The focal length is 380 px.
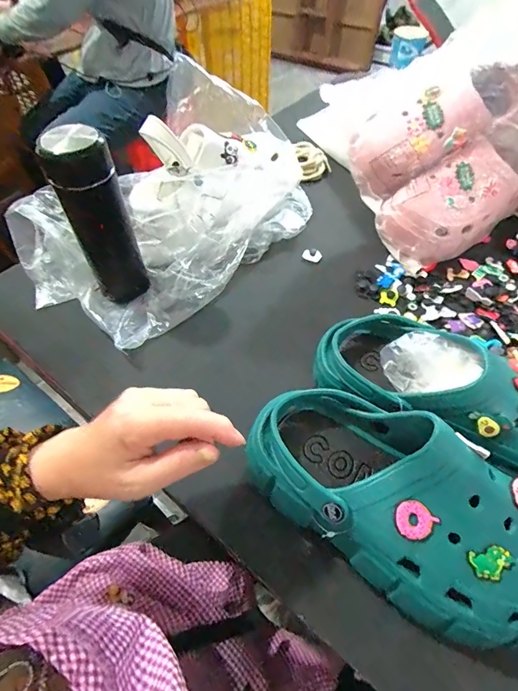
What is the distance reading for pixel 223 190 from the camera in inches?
20.66

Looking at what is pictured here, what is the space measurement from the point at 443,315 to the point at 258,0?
2.167 meters

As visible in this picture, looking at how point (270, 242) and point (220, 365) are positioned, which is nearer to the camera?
point (220, 365)

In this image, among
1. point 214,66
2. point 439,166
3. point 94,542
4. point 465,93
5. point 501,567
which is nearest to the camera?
point 501,567

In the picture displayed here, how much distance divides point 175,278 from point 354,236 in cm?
28.6

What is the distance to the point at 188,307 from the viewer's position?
0.500 metres

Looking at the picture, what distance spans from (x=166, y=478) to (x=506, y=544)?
23.6 centimetres

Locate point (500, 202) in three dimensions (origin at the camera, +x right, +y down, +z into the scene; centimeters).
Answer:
(32.6, -19.2, 51.5)

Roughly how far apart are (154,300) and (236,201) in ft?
0.592

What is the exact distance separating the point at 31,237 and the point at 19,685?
0.477 meters

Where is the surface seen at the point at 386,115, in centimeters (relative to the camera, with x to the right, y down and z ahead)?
(16.2, -29.3, 48.7)

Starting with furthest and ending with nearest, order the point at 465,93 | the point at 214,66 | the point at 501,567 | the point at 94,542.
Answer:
the point at 214,66 → the point at 94,542 → the point at 465,93 → the point at 501,567

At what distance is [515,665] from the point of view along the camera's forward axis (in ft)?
1.053

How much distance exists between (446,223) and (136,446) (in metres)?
0.463

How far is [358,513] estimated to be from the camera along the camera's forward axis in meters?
0.287

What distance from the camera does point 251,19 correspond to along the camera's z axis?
1.921m

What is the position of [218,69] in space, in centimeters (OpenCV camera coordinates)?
(-22.1, -150.3, 208.1)

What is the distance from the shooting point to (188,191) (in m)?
0.518

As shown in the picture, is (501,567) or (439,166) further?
(439,166)

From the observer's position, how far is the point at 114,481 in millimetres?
245

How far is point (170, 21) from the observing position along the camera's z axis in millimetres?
1145

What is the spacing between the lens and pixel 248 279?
526 mm
